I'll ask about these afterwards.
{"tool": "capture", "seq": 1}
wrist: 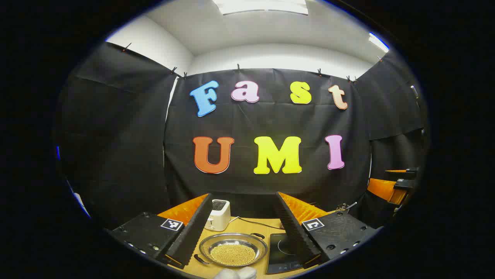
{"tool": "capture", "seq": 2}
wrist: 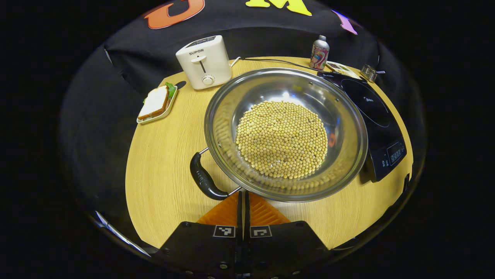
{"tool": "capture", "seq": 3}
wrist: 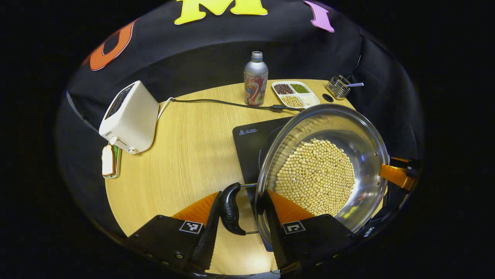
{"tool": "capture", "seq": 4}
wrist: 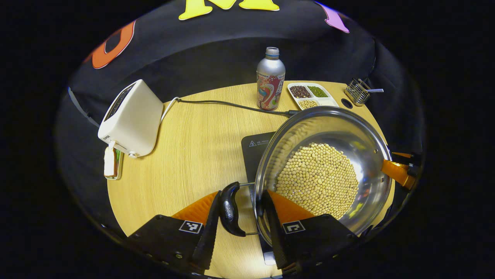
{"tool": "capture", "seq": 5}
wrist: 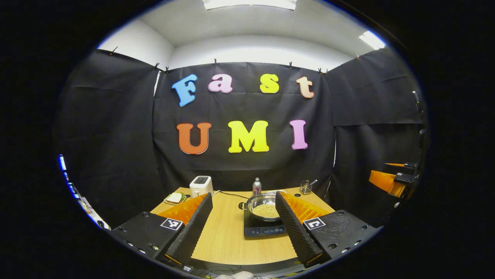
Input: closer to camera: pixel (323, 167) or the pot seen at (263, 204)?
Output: the pot seen at (263, 204)
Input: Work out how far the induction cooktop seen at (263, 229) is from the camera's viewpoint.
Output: approximately 418 millimetres
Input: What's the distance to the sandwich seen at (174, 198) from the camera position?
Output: approximately 650 millimetres
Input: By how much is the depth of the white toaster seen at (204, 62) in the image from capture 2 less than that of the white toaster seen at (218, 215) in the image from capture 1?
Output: 262 millimetres
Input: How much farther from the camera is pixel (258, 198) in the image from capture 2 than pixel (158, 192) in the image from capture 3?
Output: 54 millimetres
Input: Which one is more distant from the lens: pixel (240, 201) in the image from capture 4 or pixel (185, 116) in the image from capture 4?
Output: pixel (185, 116) in the image from capture 4
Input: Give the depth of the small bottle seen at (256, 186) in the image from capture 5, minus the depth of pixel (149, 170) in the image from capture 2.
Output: 510 millimetres
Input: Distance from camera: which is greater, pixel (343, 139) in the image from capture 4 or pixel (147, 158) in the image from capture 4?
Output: pixel (147, 158) in the image from capture 4
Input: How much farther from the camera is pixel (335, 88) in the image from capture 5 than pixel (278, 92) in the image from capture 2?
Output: 570 millimetres
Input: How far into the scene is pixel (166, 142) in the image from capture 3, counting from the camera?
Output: approximately 95 millimetres
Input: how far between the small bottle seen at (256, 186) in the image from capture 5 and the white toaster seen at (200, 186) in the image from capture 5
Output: approximately 349 millimetres
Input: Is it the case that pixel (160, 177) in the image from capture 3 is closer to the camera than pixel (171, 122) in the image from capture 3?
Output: yes
